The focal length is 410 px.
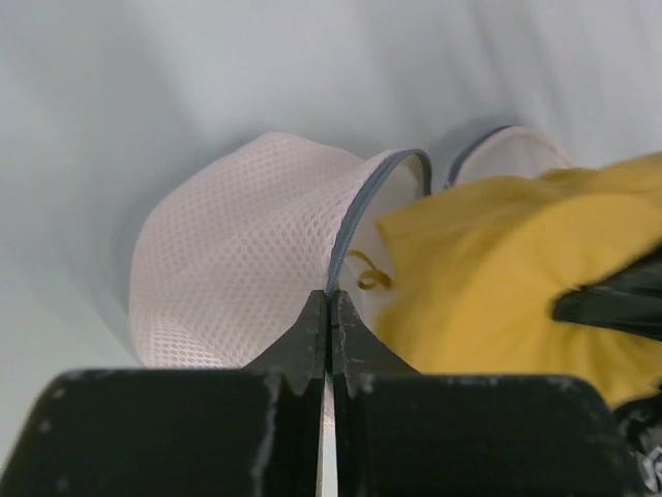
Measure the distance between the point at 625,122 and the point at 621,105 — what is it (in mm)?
16

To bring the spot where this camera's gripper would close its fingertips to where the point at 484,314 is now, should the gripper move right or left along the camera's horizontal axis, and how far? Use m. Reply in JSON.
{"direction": "right", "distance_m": 0.065}

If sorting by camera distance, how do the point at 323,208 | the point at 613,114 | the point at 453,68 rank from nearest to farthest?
the point at 323,208
the point at 453,68
the point at 613,114

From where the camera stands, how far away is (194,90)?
0.713 feet

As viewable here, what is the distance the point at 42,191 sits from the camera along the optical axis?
0.646 feet

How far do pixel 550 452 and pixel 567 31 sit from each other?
0.383 metres

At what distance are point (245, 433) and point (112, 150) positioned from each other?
0.217 meters

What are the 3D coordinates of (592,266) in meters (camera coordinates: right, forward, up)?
(0.115, 0.175, -0.007)

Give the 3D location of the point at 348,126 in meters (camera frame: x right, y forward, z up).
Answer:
(0.009, 0.254, 0.078)

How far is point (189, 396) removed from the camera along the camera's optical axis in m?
0.032

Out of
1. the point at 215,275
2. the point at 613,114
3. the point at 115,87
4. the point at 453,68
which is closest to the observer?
the point at 215,275

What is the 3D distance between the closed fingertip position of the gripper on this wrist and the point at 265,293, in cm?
2.8

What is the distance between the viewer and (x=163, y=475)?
28 millimetres

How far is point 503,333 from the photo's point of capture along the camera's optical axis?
17.6 centimetres

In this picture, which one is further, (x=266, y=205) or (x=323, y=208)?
(x=266, y=205)

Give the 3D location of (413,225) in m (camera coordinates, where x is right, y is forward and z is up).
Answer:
(0.038, 0.188, 0.012)

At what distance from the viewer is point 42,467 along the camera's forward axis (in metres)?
0.029

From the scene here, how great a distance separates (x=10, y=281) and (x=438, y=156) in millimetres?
263

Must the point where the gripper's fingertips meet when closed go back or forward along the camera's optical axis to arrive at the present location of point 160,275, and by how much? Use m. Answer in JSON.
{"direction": "forward", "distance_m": 0.042}

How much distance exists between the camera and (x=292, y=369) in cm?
7.9

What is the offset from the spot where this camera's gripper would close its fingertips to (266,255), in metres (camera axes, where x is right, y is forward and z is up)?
(-0.025, 0.013, 0.016)

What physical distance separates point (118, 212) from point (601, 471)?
0.750ft

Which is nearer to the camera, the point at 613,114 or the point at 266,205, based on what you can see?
the point at 266,205

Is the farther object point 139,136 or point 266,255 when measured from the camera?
point 139,136

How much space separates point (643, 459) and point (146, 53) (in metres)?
0.577

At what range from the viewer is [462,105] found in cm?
28.5

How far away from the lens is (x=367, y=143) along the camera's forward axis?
260 millimetres
